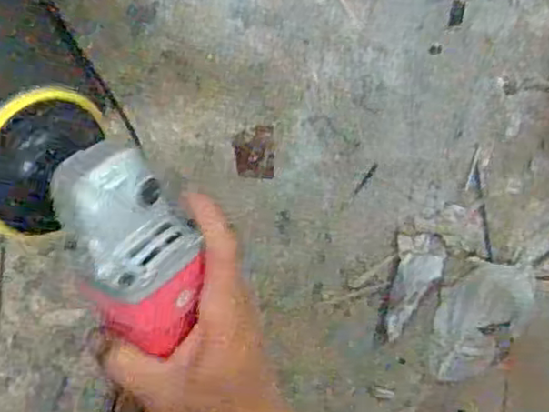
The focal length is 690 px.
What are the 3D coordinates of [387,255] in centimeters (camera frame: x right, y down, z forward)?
(17.5, 7.4, 108.2)

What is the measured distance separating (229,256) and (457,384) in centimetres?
81.6

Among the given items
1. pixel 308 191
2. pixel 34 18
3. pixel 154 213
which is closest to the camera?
pixel 154 213

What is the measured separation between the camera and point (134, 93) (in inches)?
39.61

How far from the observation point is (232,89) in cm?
102.6

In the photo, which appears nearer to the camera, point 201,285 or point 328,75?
point 201,285

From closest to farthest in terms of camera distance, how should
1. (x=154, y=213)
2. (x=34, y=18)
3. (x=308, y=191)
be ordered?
1. (x=154, y=213)
2. (x=34, y=18)
3. (x=308, y=191)

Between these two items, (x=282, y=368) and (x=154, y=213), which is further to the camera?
(x=282, y=368)

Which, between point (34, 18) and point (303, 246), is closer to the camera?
point (34, 18)

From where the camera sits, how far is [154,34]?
0.99 m

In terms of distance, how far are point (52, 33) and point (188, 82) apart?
209 millimetres

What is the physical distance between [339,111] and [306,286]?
27.9cm

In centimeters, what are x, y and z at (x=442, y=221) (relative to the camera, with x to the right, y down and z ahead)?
(26.2, 2.2, 108.7)

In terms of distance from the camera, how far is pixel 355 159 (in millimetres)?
1067

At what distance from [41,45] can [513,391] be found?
873mm

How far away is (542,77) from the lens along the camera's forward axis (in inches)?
41.70

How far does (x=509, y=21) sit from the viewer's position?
41.28 inches

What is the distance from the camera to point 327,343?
3.609 ft

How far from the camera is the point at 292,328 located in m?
1.09

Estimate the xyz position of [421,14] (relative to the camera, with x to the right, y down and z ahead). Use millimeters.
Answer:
(224, -294, 1032)

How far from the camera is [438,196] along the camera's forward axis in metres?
1.09

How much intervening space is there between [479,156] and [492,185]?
49mm

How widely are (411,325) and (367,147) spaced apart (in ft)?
0.94
